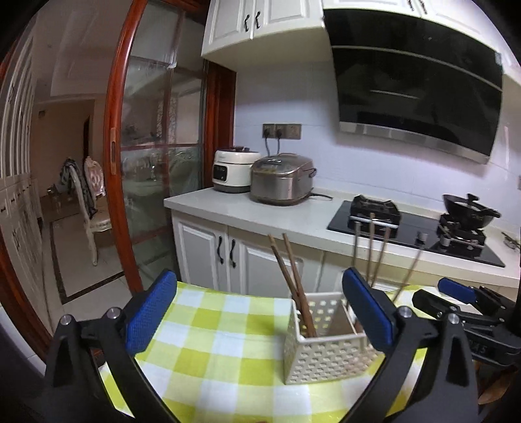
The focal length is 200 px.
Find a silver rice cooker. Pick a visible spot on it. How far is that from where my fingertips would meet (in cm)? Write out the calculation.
Where the fingertips would meet: at (259, 266), depth ≈ 13.1 cm
Silver rice cooker: at (281, 179), depth ≈ 82.0 cm
Ahead = object depth - fingertip depth = 82.0 - 13.1 = 68.9 cm
Right of the fingertips ≈ 9.1 cm
Down from the fingertips ≈ -17.9 cm
Distance = sqrt(ahead^2 + right^2 + down^2) = sqrt(68.9^2 + 9.1^2 + (-17.9)^2) = 71.8 cm
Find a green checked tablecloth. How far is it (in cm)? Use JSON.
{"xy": [208, 338], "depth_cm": 32.1}
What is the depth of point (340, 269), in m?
0.58
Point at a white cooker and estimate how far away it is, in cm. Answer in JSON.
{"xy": [232, 176], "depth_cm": 101.1}
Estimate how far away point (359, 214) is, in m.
0.70
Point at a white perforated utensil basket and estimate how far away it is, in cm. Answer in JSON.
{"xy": [325, 355], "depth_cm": 19.5}
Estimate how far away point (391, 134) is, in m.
0.77
